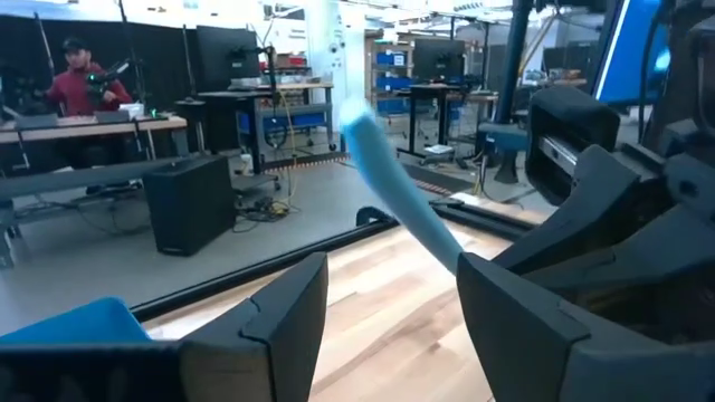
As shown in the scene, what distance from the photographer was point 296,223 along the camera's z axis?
2.876 metres

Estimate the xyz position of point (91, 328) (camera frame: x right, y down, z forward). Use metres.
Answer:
(-0.294, 0.136, 0.390)

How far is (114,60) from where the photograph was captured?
10.069ft

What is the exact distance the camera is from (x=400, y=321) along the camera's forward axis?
1.528 feet

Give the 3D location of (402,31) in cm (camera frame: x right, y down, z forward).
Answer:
(63.1, -259.3, 540.4)

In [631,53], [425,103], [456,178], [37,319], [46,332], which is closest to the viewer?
[46,332]

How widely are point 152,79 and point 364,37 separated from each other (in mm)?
3350

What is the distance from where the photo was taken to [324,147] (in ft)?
16.451

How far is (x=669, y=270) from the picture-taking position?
0.374 ft

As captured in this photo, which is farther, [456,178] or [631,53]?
[456,178]

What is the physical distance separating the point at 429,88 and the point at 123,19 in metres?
3.055

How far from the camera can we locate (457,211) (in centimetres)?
78.4

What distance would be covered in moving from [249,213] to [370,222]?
2435 mm

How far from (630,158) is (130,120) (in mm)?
2869

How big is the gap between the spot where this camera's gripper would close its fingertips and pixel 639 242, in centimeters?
8.8

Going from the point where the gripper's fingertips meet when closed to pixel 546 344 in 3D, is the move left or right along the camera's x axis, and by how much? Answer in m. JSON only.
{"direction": "right", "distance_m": 0.023}

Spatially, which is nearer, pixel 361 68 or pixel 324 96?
pixel 324 96

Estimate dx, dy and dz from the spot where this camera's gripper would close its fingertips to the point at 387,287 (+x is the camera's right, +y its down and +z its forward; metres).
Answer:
(0.029, 0.104, 0.430)

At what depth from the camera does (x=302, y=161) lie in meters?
4.487

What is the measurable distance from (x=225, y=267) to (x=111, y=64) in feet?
7.319

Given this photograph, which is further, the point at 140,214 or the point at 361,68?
the point at 361,68

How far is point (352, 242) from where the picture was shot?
67.9 centimetres

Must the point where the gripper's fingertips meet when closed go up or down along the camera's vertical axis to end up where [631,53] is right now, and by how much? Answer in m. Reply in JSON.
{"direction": "up", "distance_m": 0.316}

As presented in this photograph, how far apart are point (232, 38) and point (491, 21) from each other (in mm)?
3527

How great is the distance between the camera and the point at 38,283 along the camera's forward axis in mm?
2048

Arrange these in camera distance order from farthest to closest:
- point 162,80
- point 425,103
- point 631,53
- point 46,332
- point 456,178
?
1. point 425,103
2. point 456,178
3. point 162,80
4. point 631,53
5. point 46,332

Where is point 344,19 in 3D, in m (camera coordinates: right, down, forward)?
(-0.238, -2.745, 5.339)
